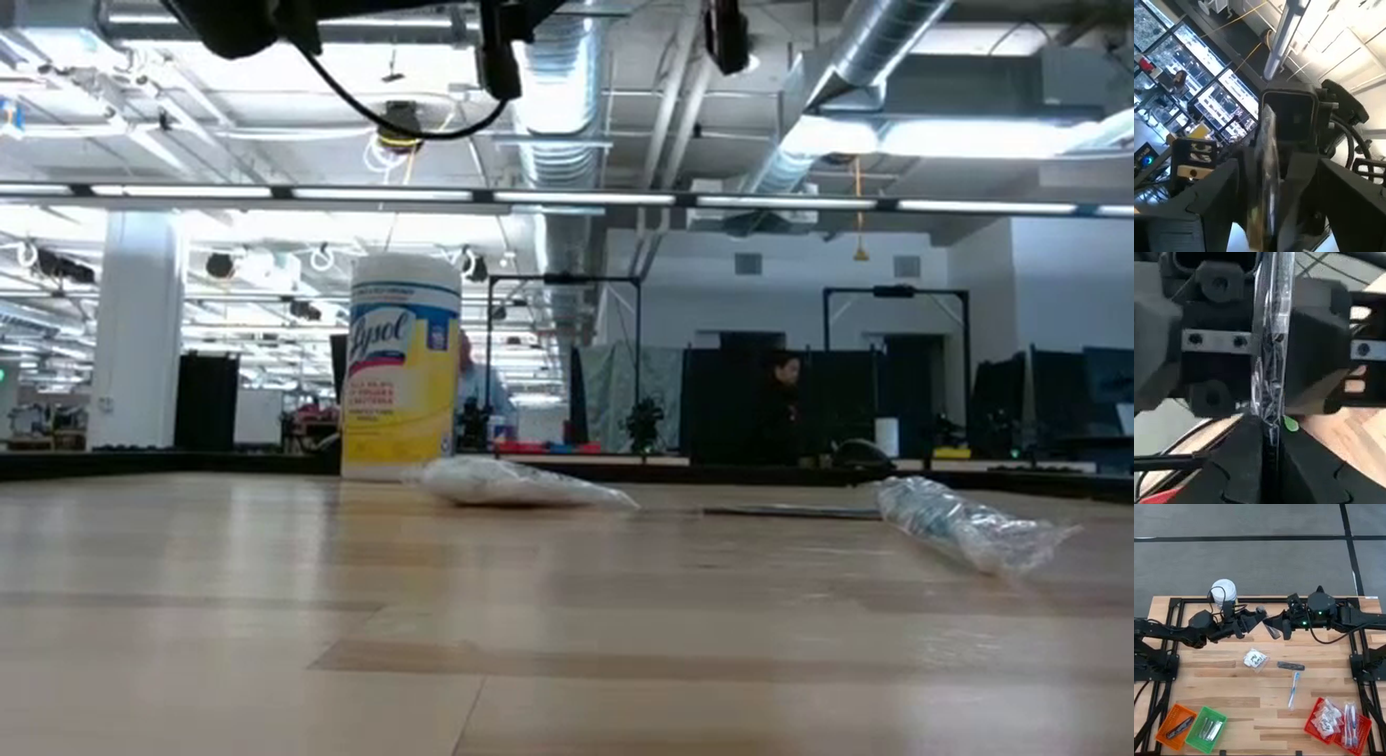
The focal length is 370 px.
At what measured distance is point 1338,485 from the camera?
67 mm

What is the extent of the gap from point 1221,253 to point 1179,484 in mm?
615

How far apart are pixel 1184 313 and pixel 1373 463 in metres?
0.415

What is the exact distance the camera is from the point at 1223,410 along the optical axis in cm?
17.2

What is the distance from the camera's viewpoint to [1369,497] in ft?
0.207

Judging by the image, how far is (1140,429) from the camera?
2882 mm

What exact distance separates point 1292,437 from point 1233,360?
0.090 m

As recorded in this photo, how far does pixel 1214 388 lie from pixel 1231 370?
0.038 ft

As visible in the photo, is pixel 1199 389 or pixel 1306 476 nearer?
pixel 1306 476

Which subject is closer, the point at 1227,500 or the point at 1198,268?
the point at 1227,500

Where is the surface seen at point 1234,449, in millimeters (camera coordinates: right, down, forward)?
(-6, 16, 81)

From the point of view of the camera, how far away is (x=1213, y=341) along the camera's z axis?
6.60 inches

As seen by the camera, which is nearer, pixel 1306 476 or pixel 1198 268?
pixel 1306 476

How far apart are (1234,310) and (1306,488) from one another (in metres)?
0.119

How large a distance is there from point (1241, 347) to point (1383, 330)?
0.073 meters

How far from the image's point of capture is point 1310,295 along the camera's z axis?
0.157 meters

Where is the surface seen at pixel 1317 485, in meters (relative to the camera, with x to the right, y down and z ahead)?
(0.010, 0.019, 0.067)

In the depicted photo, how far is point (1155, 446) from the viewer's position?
256.2 cm

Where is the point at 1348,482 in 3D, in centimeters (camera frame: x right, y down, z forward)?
(1.6, 1.9, 6.8)

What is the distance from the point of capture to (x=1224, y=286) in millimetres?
172

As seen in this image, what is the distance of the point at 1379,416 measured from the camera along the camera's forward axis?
55.4 cm
